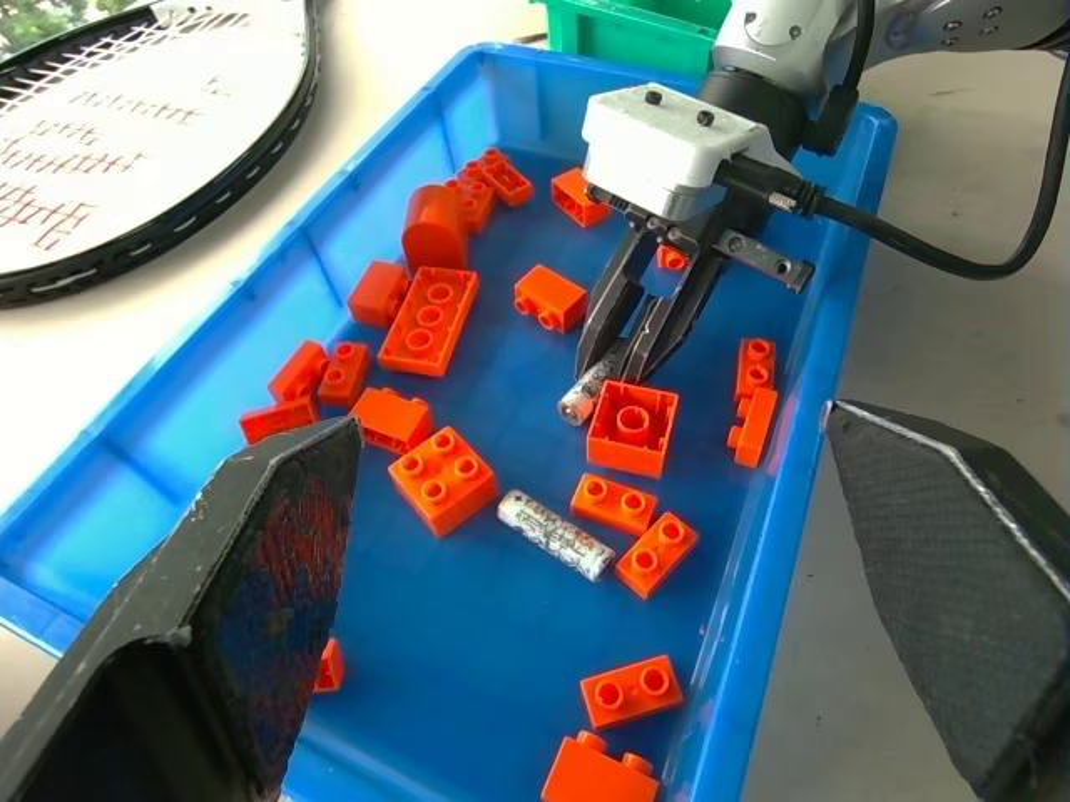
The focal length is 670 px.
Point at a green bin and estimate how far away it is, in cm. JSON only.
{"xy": [662, 34], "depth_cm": 34.3}
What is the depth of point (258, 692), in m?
0.065
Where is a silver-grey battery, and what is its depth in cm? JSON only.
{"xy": [540, 525], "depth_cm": 23.9}
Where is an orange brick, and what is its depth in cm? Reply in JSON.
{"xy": [443, 480], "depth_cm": 25.0}
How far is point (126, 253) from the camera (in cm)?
35.3
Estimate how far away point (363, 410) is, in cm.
27.3
